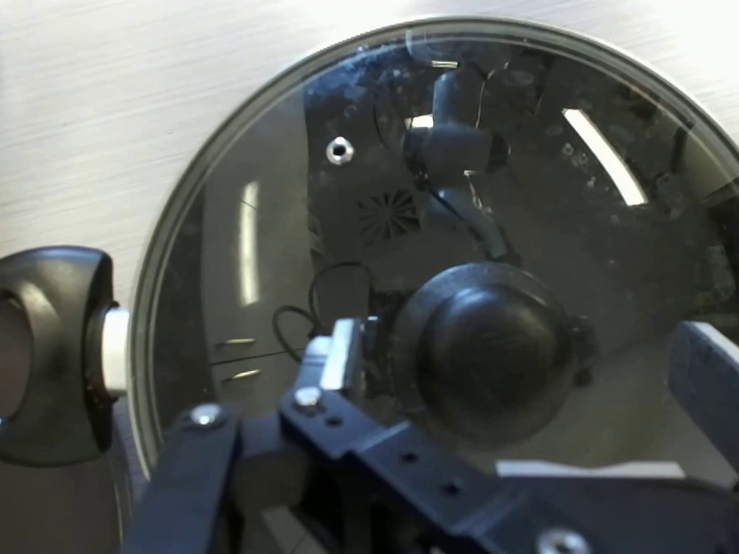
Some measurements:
Let me know the depth of the surface at (487, 158). Give it in inches. Tell me briefly.
Estimated at 8.4 inches.
If you stretched a string from the surface at (168, 181) straight to the surface at (672, 164), how long would it be (inches)? Tell me briefly.
roughly 10.2 inches
Depth to the surface at (561, 267), please. Give it in inches. Tell me briefly.
Its depth is about 8.3 inches.
What's the camera depth reading for the surface at (168, 181) (inches)? Tell me briefly.
About 13.0 inches from the camera.
